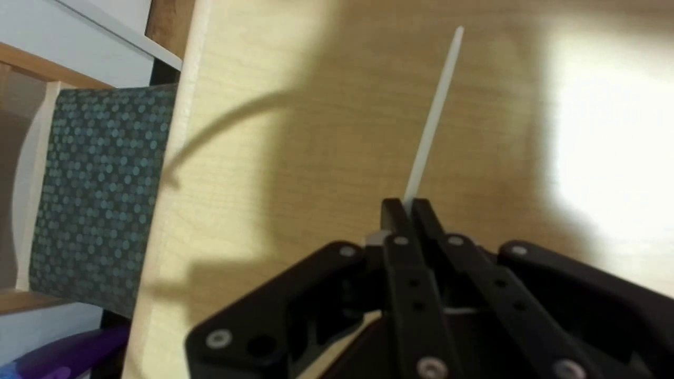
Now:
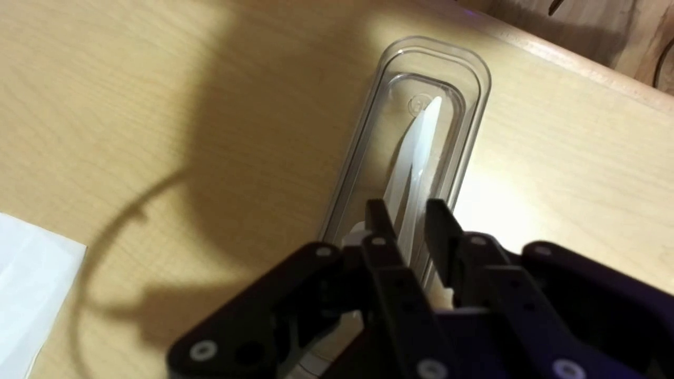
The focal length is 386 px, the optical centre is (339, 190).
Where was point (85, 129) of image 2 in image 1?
hidden
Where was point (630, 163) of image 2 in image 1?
out of view
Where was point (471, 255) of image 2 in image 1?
on the gripper
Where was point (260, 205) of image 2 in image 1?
out of view
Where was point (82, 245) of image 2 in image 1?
out of view
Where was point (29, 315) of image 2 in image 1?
out of view
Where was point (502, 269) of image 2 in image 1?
on the gripper
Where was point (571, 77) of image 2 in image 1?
out of view
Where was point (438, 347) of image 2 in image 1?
on the gripper
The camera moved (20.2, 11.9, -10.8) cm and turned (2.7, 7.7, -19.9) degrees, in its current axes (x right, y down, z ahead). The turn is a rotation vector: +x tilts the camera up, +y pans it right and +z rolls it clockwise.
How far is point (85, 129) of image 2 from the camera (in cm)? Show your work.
In image 1: hidden, so can't triangulate
Depth by eye ≈ 34.3 cm
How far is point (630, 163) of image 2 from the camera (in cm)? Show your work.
In image 1: out of view, so can't triangulate
Depth by eye ≈ 30.8 cm
